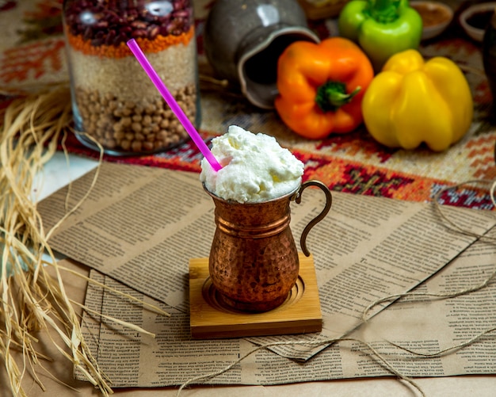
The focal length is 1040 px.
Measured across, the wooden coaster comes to 94 millimeters.
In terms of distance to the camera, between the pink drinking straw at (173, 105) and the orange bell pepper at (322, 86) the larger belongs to the orange bell pepper.
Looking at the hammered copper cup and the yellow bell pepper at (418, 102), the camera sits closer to the hammered copper cup.
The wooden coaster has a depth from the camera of 759 millimeters.
